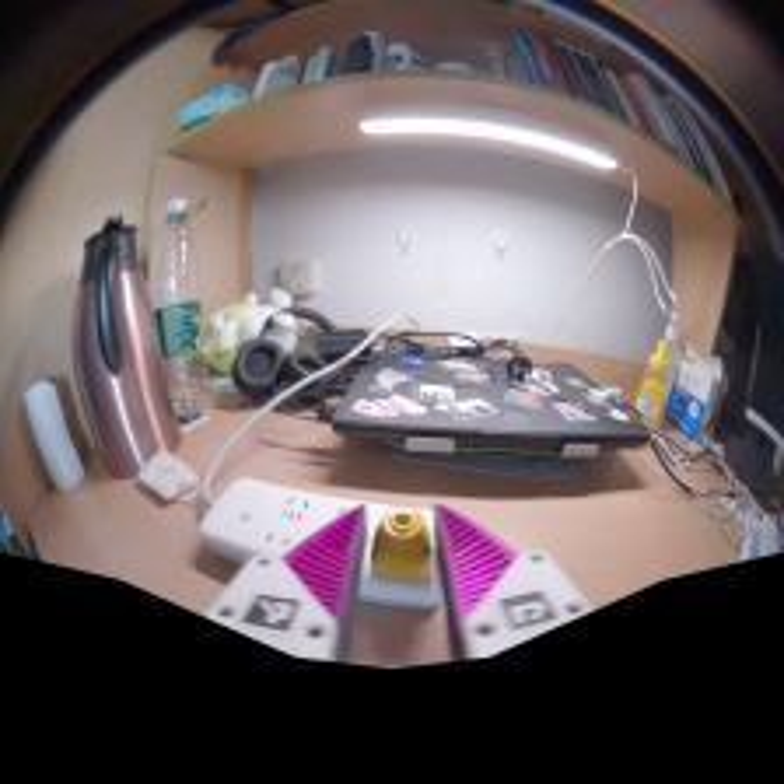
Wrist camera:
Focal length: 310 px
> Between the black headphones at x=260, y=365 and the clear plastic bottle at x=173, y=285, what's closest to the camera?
It looks like the clear plastic bottle is nearer.
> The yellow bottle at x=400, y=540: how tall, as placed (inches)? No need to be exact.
Its top is 3 inches up.
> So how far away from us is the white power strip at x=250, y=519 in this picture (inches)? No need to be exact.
Approximately 8 inches.
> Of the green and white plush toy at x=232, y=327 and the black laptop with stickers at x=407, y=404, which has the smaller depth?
I'd say the black laptop with stickers.
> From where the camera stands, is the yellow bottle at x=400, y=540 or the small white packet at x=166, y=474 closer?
That would be the yellow bottle.
